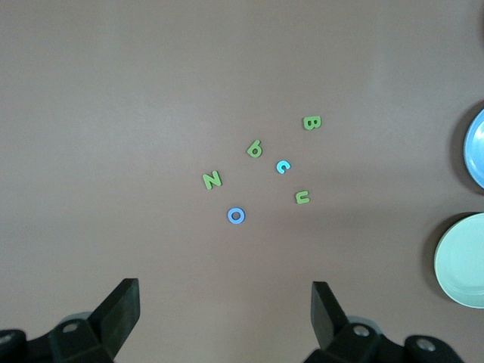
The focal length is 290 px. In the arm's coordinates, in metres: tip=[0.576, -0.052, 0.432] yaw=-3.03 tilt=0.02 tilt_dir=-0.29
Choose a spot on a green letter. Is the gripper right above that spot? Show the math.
Green letter: at (214, 179)
Spot straight below the gripper: (243, 198)
Gap right in the picture ≈ -0.057 m
Gap up in the picture ≈ 0.039 m
Picture right, in the arm's axes = (cos(yaw), sin(yaw)) = (cos(-3.03), sin(-3.03)) = (-0.994, -0.111)
Picture up, in the arm's axes = (-sin(yaw), cos(yaw)) = (0.111, -0.994)
Move = gap right * picture right + gap up * picture up = -0.057 * (-0.994, -0.111) + 0.039 * (0.111, -0.994) = (0.061, -0.032) m
Goal = tip + move = (0.576, -0.052) + (0.061, -0.032) = (0.637, -0.084) m
Distance to move = sqrt(0.061^2 + (-0.032)^2) = 0.069 m
Lined up (within 0.02 m)? 0.069 >= 0.02, so no
